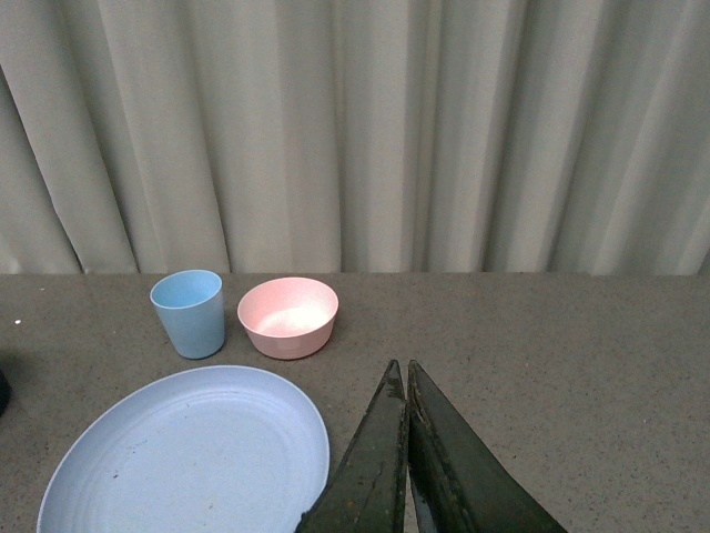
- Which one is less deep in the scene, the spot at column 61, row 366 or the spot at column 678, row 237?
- The spot at column 61, row 366
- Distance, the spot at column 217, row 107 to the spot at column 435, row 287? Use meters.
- 0.385 m
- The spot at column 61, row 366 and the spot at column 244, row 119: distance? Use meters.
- 0.369 m
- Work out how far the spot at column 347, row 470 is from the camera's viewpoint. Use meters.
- 0.067 m
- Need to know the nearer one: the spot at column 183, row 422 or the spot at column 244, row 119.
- The spot at column 183, row 422
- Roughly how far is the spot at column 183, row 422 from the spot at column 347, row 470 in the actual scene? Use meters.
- 0.417 m
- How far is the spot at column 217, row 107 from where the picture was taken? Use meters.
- 0.564 m
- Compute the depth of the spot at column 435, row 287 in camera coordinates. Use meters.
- 0.651 m
